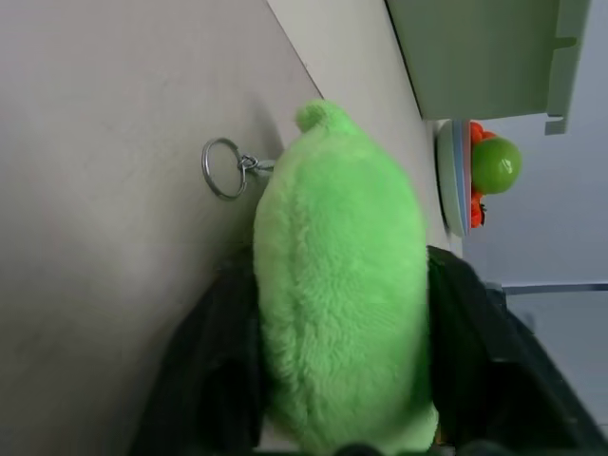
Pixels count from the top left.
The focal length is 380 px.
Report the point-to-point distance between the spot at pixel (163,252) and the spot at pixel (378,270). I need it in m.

0.042 m

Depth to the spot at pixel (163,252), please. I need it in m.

0.075 m

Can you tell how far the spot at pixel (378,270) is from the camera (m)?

0.069 m

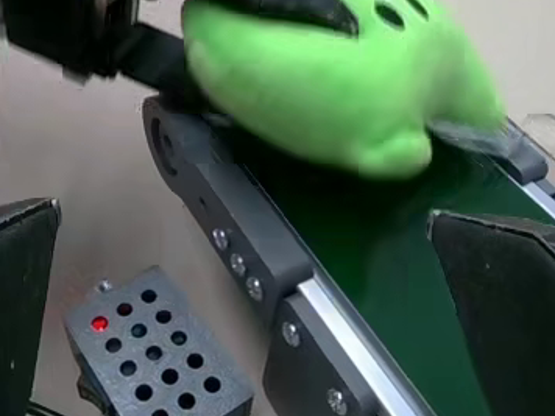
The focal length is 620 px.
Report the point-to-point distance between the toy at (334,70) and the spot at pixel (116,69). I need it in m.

0.078 m

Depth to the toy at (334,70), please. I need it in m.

0.172 m

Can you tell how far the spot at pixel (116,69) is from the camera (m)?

0.205 m

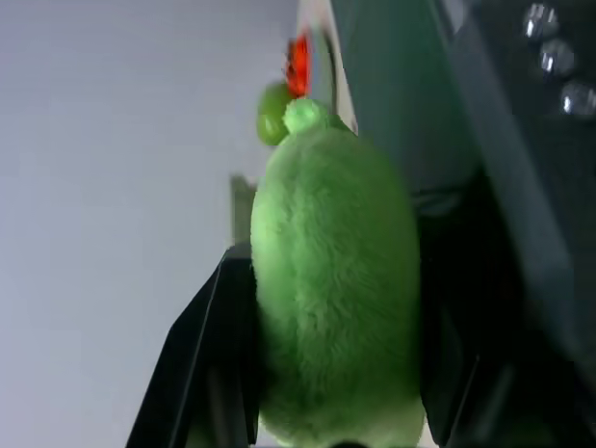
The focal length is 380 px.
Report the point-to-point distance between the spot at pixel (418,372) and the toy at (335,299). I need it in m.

0.023 m

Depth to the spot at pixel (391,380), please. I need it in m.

0.068 m

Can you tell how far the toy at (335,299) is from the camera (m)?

0.063 m

